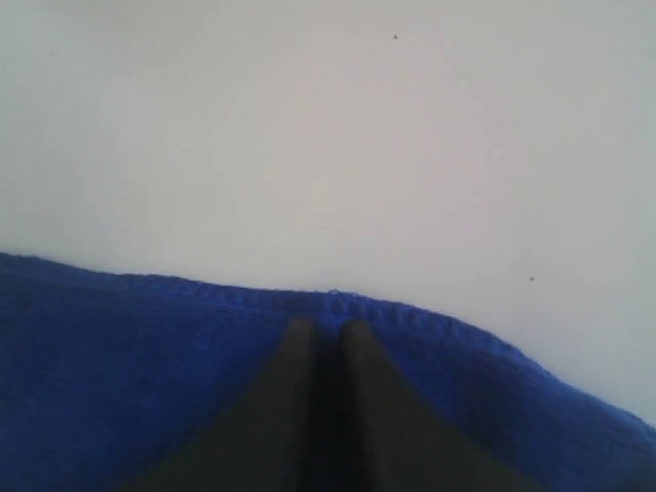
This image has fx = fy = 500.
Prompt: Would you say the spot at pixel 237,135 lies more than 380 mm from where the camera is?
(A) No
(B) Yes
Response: A

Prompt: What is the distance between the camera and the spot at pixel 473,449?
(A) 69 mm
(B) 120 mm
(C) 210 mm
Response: A

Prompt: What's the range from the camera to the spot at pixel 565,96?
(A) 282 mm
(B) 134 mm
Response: B

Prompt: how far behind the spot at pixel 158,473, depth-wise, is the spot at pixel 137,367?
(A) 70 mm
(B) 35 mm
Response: A

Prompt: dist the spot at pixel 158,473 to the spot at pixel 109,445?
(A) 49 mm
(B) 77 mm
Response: B

